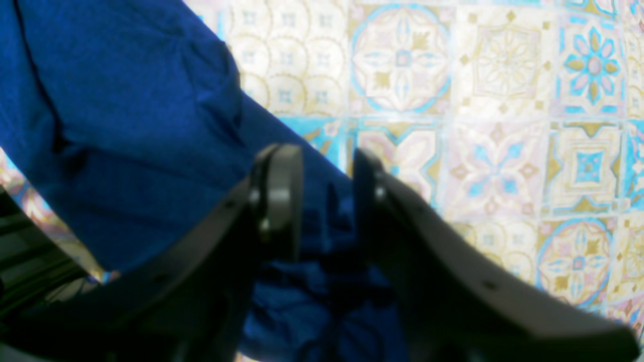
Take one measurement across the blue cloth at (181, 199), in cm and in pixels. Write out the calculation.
Actual span ≈ 15.3 cm
Opposite edges: (107, 268), (273, 116)
Apparent span = sqrt((273 - 107)^2 + (268 - 116)^2) = 225 px
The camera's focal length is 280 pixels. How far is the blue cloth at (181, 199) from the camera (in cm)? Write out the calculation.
Depth = focal length * actual span / apparent span = 280 * 15.3 / 225 = 19.0 cm
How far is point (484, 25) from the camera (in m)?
0.227
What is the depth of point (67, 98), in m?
0.189
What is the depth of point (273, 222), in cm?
8.6
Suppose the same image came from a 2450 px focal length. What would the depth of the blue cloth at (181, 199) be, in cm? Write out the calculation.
Depth = focal length * actual span / apparent span = 2450 * 15.3 / 225 = 166.6 cm
